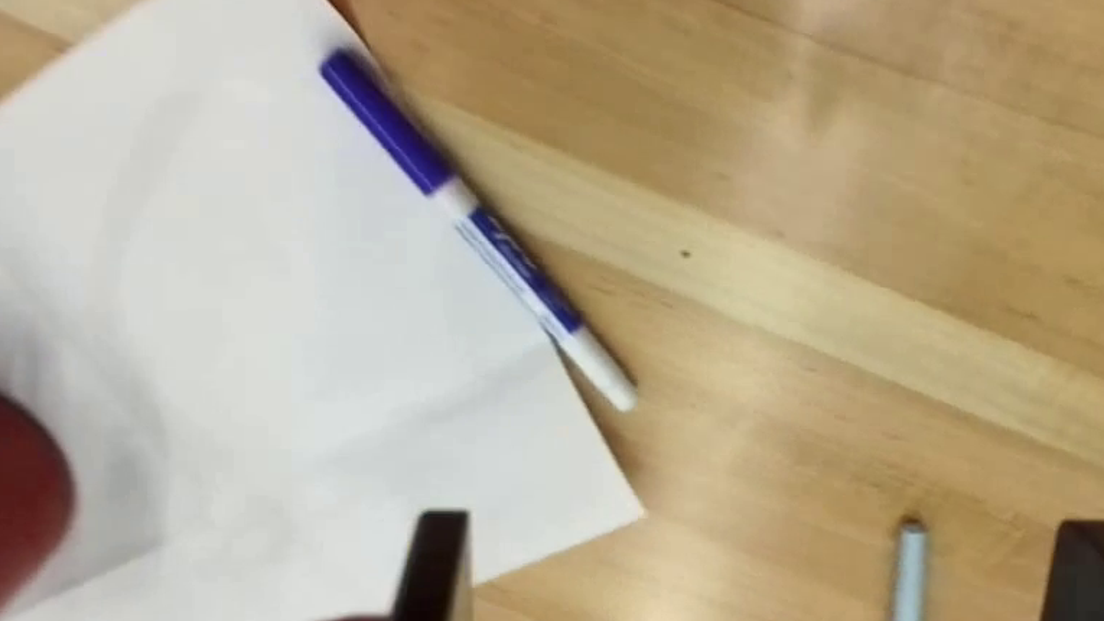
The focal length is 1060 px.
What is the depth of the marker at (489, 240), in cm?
31.4
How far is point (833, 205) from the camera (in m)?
0.314
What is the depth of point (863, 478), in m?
0.354
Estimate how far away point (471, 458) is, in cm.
35.9
